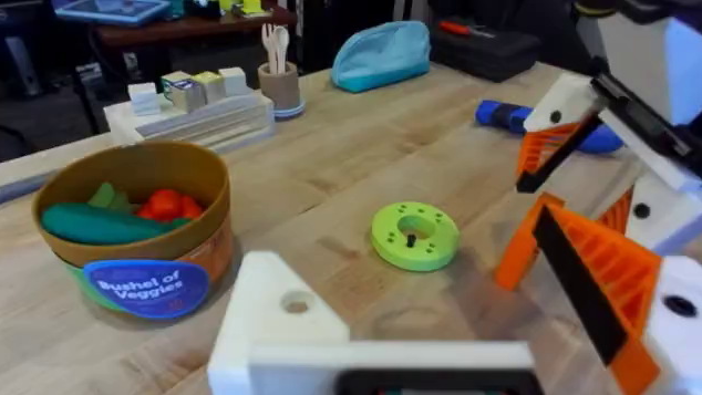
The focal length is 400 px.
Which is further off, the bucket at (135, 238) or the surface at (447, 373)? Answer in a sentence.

The bucket at (135, 238) is further.

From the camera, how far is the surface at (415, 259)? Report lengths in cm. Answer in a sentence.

Its depth is about 37.7 centimetres.

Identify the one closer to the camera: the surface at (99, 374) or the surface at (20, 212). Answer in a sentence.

The surface at (99, 374) is nearer.

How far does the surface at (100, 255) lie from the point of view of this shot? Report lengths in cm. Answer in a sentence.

The camera is 26.0 centimetres from the surface at (100, 255).

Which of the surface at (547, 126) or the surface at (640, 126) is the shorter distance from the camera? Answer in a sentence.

The surface at (640, 126) is nearer.

